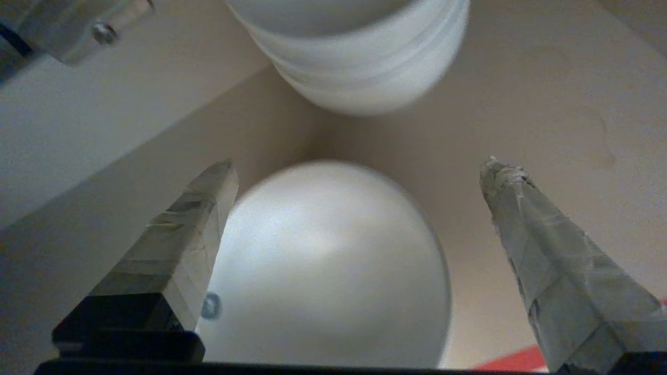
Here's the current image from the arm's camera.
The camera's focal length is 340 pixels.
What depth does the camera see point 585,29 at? Approx. 0.200 m.
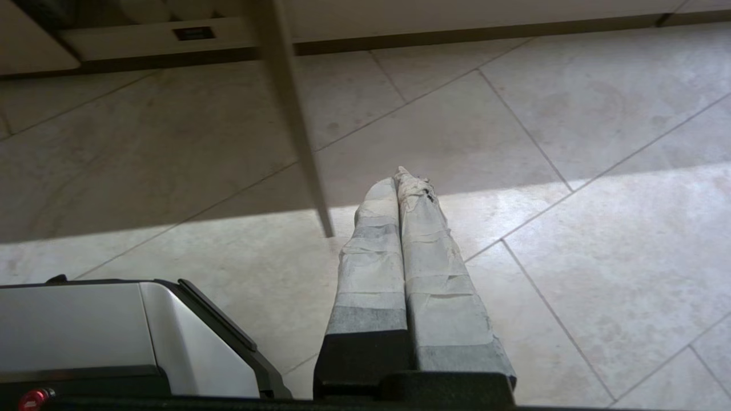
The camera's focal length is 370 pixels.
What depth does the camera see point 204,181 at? Approx. 0.739 m.
